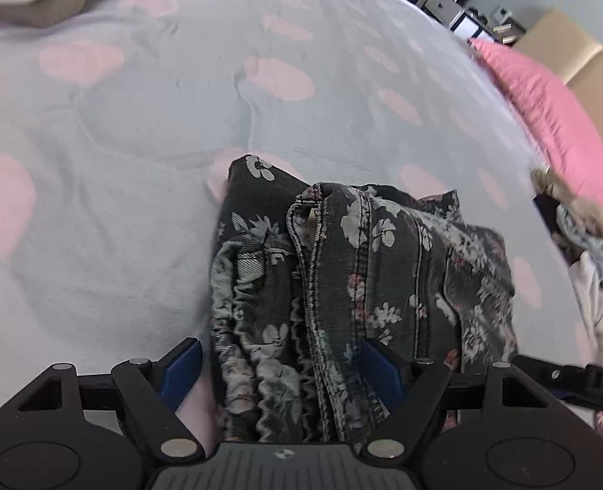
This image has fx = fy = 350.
Of the point at (373, 67) and the point at (130, 397), the camera is farther from the point at (373, 67).
Seen from the camera, the point at (203, 16) lies at a depth of 31.0 centimetres.
The point at (433, 237) is more remote from the camera than the point at (332, 323) by 4.6 centimetres.
Seen from the camera, the point at (36, 113) lies at a depth of 16.2 centimetres.
The picture puts the point at (97, 253) at a depth of 14.5 centimetres.
